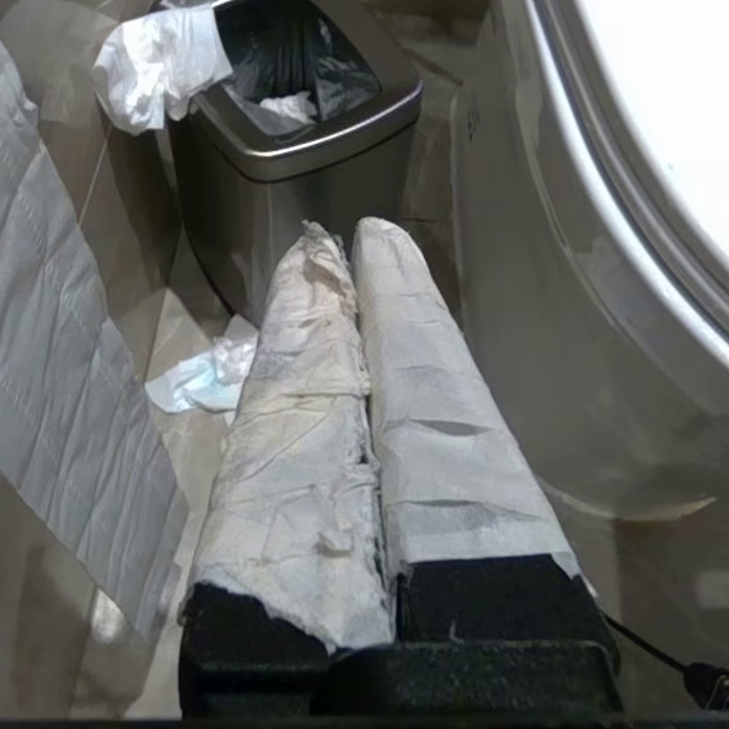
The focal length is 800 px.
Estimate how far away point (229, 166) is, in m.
0.616
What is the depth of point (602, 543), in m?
0.717
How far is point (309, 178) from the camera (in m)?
0.628
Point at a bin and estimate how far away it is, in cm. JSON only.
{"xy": [273, 171], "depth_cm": 60.5}
